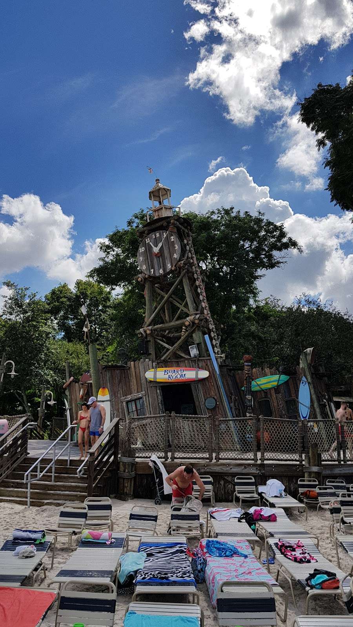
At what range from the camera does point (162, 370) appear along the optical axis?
15367 mm

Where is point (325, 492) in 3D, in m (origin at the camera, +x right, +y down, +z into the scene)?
(3.51, 4.23, 9.62)

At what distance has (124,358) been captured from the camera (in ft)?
65.2

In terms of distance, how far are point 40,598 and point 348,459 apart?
30.4ft

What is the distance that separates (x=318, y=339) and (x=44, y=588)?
2235 cm

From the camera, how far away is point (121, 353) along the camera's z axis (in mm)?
19484

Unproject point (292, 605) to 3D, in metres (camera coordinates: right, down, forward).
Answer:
(1.53, 3.84, 5.36)

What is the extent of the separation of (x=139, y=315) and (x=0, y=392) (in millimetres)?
9761

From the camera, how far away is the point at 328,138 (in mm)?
23500

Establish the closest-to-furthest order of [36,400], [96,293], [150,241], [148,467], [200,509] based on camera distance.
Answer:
[200,509] → [148,467] → [150,241] → [36,400] → [96,293]

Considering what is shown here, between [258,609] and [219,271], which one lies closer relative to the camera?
[258,609]

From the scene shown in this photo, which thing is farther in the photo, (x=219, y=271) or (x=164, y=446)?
(x=219, y=271)

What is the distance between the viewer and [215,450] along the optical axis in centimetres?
1119

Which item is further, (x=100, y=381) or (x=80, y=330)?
(x=80, y=330)

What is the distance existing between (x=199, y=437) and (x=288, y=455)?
2.60m

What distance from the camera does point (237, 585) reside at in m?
4.76

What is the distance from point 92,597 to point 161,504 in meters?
6.70

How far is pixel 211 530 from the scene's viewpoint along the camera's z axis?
789 cm

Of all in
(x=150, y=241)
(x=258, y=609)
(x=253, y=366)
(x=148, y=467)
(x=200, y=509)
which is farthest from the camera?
(x=253, y=366)

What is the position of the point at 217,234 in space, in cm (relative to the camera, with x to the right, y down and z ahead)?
(266, -506, 2625)

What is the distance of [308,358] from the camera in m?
15.3

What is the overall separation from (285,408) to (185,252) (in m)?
8.44

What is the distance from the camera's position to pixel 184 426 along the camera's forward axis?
1190 centimetres
